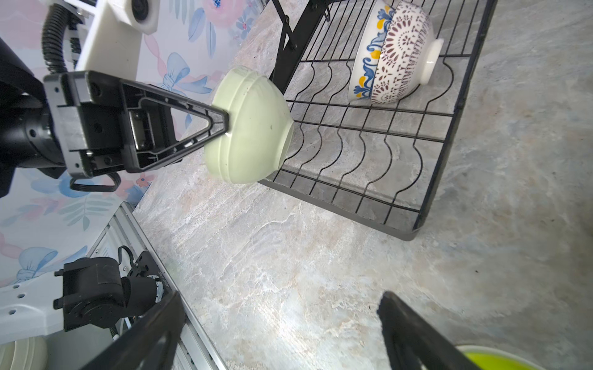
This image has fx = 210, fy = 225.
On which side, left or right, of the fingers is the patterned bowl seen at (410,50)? right
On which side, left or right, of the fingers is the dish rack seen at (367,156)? right
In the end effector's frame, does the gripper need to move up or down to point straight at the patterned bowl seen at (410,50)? up
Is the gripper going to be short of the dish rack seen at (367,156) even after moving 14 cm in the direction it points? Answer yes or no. Yes.
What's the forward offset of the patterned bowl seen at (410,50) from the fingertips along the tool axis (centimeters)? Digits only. 22.8
